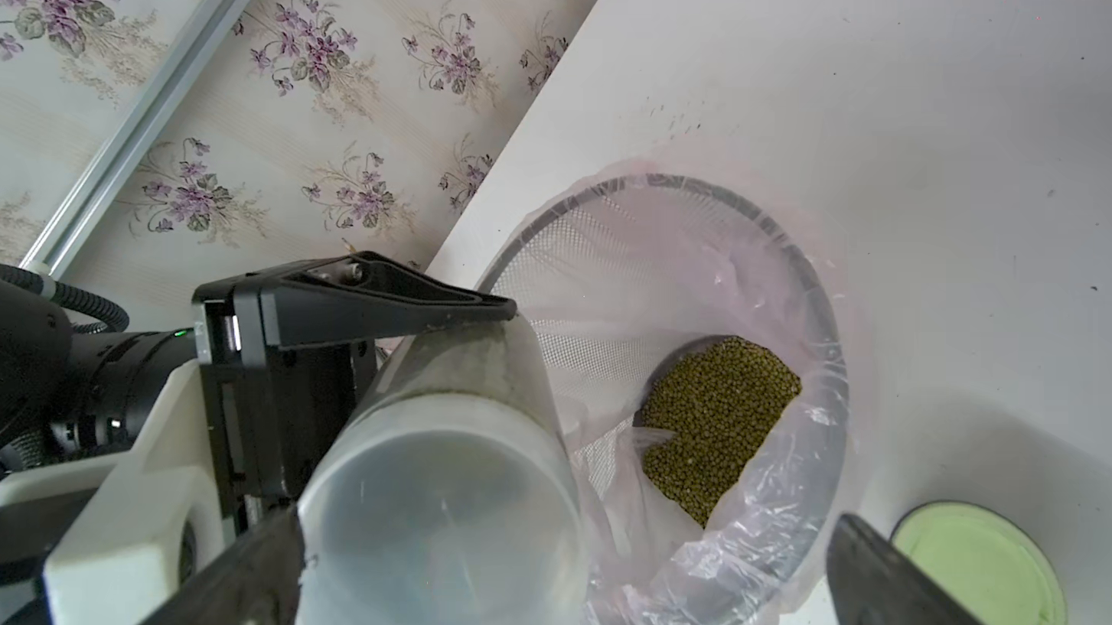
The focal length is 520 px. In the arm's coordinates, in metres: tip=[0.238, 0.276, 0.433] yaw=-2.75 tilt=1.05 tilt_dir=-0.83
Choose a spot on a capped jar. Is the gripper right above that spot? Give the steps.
Capped jar: at (447, 509)
Where the gripper would land: (753, 546)
Offset right in the image ≈ -0.027 m
Offset up in the image ≈ 0.006 m
Image right, in the arm's axes = (cos(yaw), sin(yaw)) = (cos(-2.75), sin(-2.75)) = (-0.924, -0.382)
Image up, in the arm's axes = (-sin(yaw), cos(yaw)) = (0.382, -0.924)
Move = offset right × image right + offset up × image up = -0.027 × (-0.924, -0.382) + 0.006 × (0.382, -0.924) = (0.027, 0.005) m
Target = tip + move = (0.238, 0.276) + (0.027, 0.005) = (0.265, 0.281) m
Distance to move = √(0.027² + 0.005²) = 0.027 m
Lined up (within 0.02 m)? 0.027 ≥ 0.02, so no
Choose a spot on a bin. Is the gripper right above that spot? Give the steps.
Bin: at (654, 180)
Where the gripper would land: (753, 546)
Offset right in the image ≈ -0.027 m
Offset up in the image ≈ 0.176 m
Image right, in the arm's axes = (cos(yaw), sin(yaw)) = (cos(-2.75), sin(-2.75)) = (-0.924, -0.382)
Image up, in the arm's axes = (-sin(yaw), cos(yaw)) = (0.382, -0.924)
Move = offset right × image right + offset up × image up = -0.027 × (-0.924, -0.382) + 0.176 × (0.382, -0.924) = (0.092, -0.152) m
Target = tip + move = (0.238, 0.276) + (0.092, -0.152) = (0.330, 0.124) m
Distance to move = √(0.092² + (-0.152)²) = 0.178 m
Lined up (within 0.02 m)? 0.178 ≥ 0.02, so no
